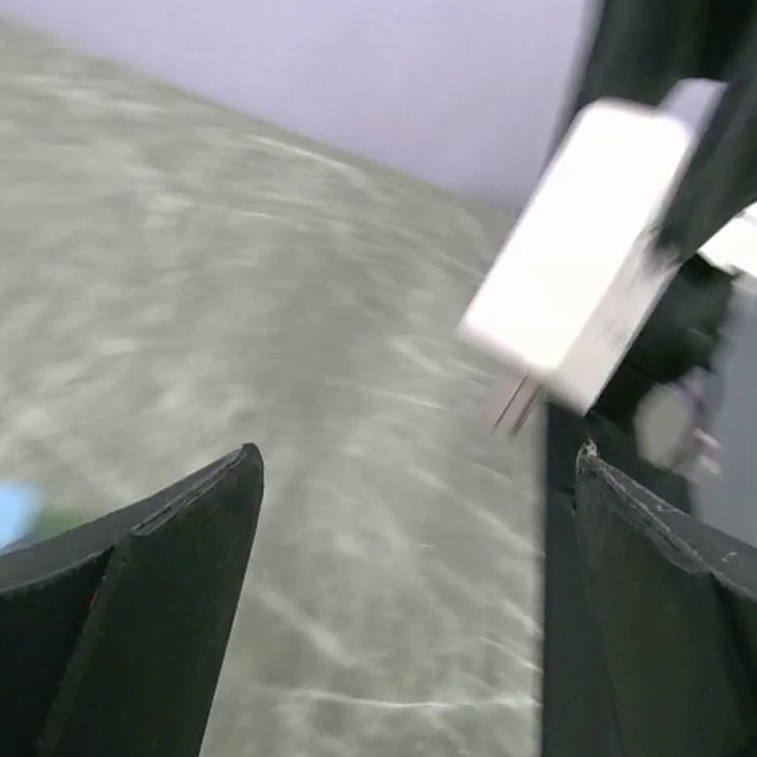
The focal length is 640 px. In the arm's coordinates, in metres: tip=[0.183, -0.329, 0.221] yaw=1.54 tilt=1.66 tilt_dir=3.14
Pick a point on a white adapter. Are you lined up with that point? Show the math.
White adapter: at (576, 282)
Spot straight below the gripper: (289, 733)
Error right in the image ≈ 0.019 m
Error up in the image ≈ 0.016 m
Image right, in the arm's axes = (cos(yaw), sin(yaw)) = (cos(1.54), sin(1.54)) = (0.031, 1.000)
Image up, in the arm's axes = (-sin(yaw), cos(yaw)) = (-1.000, 0.031)
Move = error right * image right + error up * image up = 0.019 * (0.031, 1.000) + 0.016 * (-1.000, 0.031) = (-0.015, 0.019) m
Target = tip + move = (0.183, -0.329) + (-0.015, 0.019) = (0.168, -0.310) m
Length of the move = sqrt((-0.015)^2 + 0.019^2) = 0.024 m
Lined up (within 0.02 m)? 0.024 >= 0.02, so no
